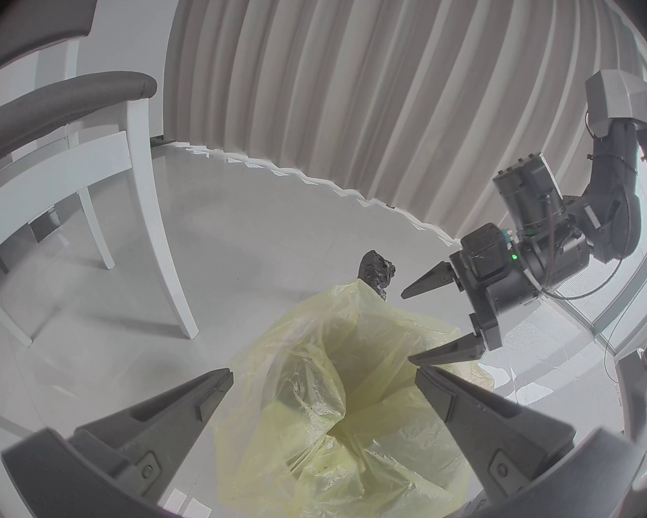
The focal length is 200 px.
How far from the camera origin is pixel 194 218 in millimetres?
688

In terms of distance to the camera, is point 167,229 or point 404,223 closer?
point 167,229

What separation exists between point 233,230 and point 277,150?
80.8 cm

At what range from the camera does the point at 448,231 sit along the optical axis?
116.1 centimetres

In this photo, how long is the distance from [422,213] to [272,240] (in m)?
0.939

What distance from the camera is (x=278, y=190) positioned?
1048 mm

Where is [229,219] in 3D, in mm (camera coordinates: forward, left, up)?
(734, 361, 154)

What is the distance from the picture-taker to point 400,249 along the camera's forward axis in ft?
2.955

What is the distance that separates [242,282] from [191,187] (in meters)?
0.706

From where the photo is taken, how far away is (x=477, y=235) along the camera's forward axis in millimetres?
153

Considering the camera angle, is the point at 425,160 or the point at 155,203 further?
the point at 425,160

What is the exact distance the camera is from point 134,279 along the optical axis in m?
0.418

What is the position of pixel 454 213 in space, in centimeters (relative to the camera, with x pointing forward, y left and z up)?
(109.9, -80.2, 28.7)

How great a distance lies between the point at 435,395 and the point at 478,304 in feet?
0.436

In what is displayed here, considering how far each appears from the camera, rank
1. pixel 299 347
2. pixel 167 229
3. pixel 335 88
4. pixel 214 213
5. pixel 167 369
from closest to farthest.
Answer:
pixel 299 347, pixel 167 369, pixel 167 229, pixel 214 213, pixel 335 88

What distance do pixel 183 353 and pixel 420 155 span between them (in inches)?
52.83

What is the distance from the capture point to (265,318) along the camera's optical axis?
461 mm

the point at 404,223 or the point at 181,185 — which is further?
the point at 404,223

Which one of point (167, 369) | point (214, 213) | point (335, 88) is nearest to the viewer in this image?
point (167, 369)

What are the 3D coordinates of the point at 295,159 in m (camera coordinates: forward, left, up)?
(1.265, 0.182, 0.664)

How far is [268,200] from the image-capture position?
92.8cm

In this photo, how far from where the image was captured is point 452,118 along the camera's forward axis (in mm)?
861

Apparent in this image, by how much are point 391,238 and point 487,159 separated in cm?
72.3
